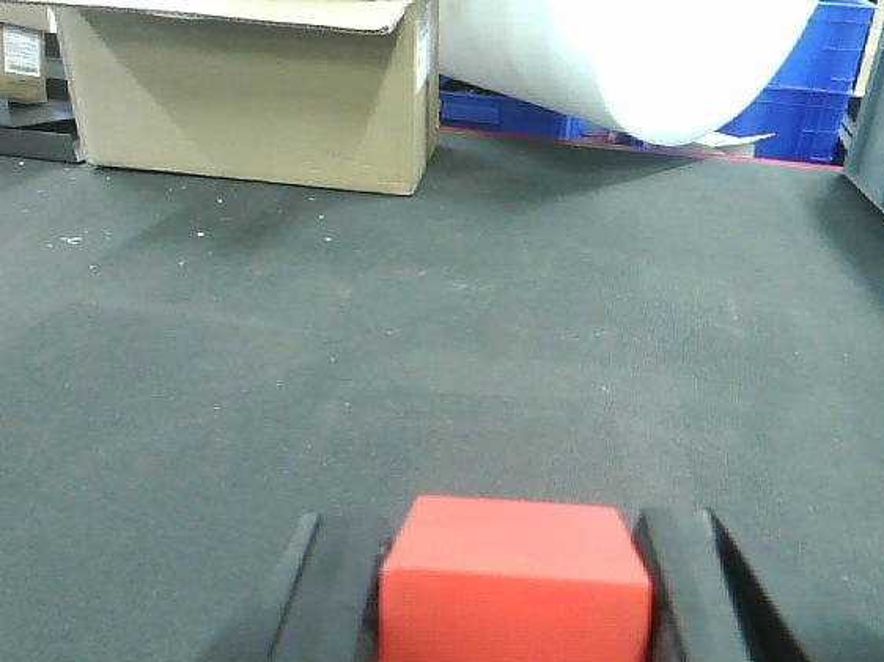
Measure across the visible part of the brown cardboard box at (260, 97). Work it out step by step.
True size ~ 48.0 cm
Endpoints: (71, 97), (438, 97)
Apparent size = 438 - 71 = 367 px
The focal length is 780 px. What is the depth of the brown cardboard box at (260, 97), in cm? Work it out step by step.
Distance from the camera = focal length * true size / apparent size = 780 * 48.0 / 367 = 102.0 cm
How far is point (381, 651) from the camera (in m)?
0.095
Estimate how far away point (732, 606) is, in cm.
9.0
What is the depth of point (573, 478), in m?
0.570
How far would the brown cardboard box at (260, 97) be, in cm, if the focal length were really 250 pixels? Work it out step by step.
Distance from the camera = focal length * true size / apparent size = 250 * 48.0 / 367 = 32.7 cm
